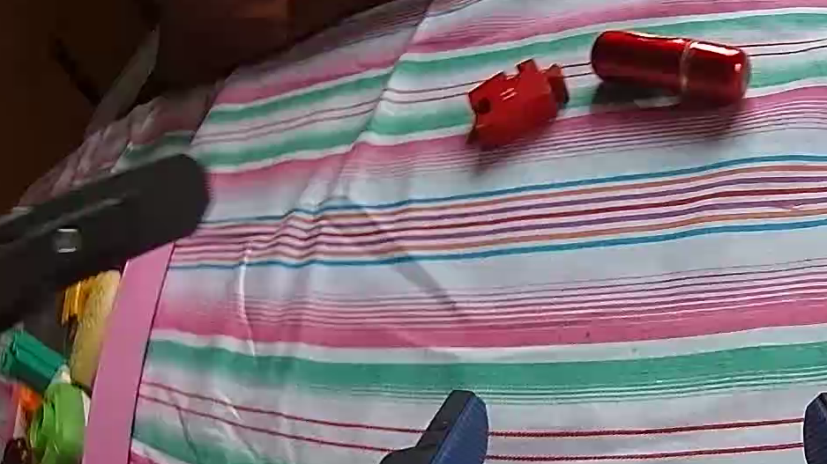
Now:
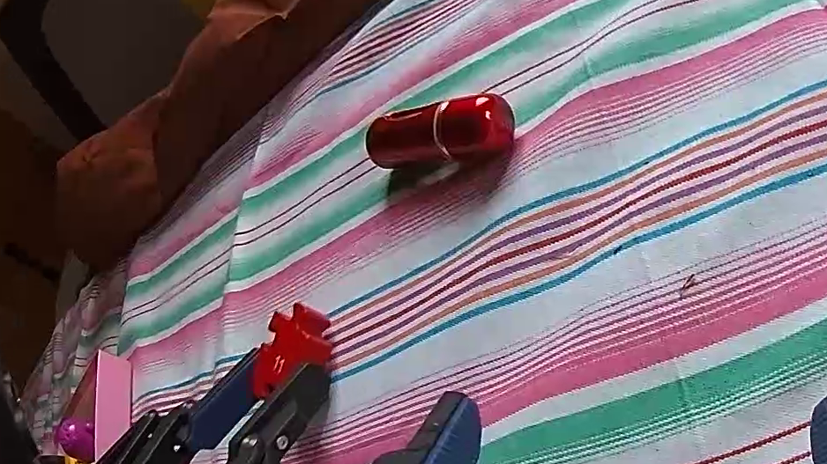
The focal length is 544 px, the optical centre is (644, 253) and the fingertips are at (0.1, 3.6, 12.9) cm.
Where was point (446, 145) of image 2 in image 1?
[688, 78]
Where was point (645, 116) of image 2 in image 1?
out of view
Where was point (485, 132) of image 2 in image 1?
[728, 81]
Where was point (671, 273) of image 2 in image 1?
out of view
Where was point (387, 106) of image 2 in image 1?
[601, 27]
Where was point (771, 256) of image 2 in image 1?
out of view
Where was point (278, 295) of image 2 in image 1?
[430, 159]
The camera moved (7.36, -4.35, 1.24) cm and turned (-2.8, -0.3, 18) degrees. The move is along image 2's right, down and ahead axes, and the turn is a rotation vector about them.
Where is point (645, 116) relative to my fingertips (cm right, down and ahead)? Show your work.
Same point in image 1: out of view, so can't triangulate
Estimated depth ≈ 19.8 cm
Right of the camera = (x - centre x) * depth / focal length = (645 - 644) * 19.8 / 544 = 0.0 cm
Down from the camera = (y - centre y) * depth / focal length = (116 - 253) * 19.8 / 544 = -5.0 cm
Offset = (right, down, depth) - fingertips = (0.0, -5.0, 19.8) - (0.1, 3.6, 12.9) = (-0.1, -8.6, 6.9) cm
Between the fingers? no
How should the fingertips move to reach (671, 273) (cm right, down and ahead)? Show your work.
Same point in image 1: out of view, so can't triangulate
Estimated depth ≈ 16.7 cm
Right of the camera = (x - centre x) * depth / focal length = (671 - 644) * 16.7 / 544 = 0.8 cm
Down from the camera = (y - centre y) * depth / focal length = (273 - 253) * 16.7 / 544 = 0.6 cm
Offset = (right, down, depth) - fingertips = (0.8, 0.6, 16.7) - (0.1, 3.6, 12.9) = (0.7, -3.0, 3.8) cm
Between the fingers? no
